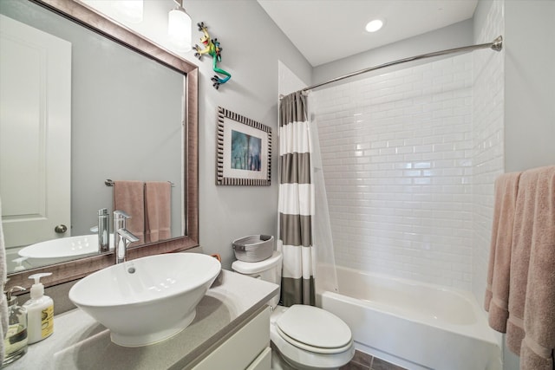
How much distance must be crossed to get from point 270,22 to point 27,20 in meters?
1.64

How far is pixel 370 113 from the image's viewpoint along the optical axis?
215 centimetres

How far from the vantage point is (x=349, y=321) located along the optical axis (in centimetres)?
157

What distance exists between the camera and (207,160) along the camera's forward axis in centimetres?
128

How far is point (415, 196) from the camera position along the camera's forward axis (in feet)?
6.39

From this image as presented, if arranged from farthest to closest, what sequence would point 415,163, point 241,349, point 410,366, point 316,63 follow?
1. point 316,63
2. point 415,163
3. point 410,366
4. point 241,349

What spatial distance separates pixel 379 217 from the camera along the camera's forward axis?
211 cm

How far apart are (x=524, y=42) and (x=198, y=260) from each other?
76.1 inches

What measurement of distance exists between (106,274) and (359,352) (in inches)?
68.9

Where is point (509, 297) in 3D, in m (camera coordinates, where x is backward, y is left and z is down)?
(-0.84, -0.93, 0.45)

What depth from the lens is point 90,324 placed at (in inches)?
25.5

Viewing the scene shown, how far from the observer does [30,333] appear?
0.55m

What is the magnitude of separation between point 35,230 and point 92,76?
0.60m

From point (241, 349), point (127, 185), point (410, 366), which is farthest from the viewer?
point (410, 366)

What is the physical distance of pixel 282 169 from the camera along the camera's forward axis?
1.79 meters

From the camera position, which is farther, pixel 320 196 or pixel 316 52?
pixel 316 52

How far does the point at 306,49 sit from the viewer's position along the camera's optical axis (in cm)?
224

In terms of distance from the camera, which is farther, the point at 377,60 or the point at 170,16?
the point at 377,60

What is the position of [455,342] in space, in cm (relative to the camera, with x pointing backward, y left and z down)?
(-126, -108, 96)

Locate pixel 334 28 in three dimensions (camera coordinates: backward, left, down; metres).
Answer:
(-1.90, -0.52, -1.43)

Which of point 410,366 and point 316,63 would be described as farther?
point 316,63

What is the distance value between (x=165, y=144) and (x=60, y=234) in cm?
54

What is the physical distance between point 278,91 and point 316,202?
1.08m
